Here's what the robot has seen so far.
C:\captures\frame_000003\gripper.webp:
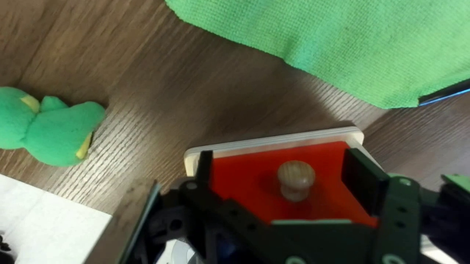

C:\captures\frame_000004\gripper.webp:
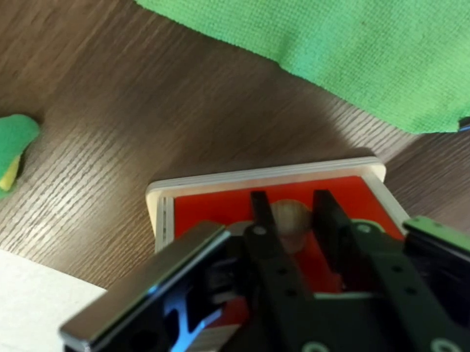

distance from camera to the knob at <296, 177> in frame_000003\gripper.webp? approximately 16.2 cm
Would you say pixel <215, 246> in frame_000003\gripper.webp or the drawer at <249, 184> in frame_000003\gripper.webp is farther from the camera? the drawer at <249, 184> in frame_000003\gripper.webp
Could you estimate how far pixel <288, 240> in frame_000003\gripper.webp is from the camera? approximately 7.6 cm
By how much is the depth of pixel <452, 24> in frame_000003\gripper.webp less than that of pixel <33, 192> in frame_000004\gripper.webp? 3.6 cm
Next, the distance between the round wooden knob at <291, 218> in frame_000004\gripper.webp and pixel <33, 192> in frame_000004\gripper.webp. approximately 15.3 cm
